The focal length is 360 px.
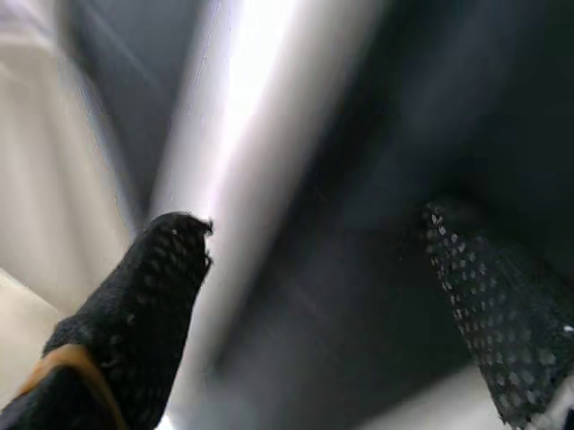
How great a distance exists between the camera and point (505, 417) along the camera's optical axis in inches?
2.65

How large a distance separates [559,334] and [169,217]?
7.8cm

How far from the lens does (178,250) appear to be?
78 mm

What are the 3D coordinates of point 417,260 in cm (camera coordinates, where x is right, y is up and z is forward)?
(3.5, -1.3, 9.7)

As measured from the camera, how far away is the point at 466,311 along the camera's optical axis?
0.077 meters

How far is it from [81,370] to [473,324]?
73 millimetres

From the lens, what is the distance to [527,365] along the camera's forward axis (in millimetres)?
61

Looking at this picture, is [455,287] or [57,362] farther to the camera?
[455,287]

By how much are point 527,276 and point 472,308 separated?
0.014 metres

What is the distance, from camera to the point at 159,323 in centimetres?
6.3

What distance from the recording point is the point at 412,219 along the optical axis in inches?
3.72

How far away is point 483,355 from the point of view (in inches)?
2.81

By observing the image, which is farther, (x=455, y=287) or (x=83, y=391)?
(x=455, y=287)

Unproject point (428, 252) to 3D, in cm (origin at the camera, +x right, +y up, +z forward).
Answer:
(3.6, -1.0, 9.2)

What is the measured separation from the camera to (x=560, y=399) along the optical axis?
0.190 ft

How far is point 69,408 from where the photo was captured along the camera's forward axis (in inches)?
2.31

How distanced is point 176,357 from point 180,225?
0.028 m

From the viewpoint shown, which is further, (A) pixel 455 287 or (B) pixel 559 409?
(A) pixel 455 287

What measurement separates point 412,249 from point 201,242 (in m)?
0.055

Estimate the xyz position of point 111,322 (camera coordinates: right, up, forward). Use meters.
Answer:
(-0.028, -0.018, 0.058)

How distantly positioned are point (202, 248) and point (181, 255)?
0.011 metres
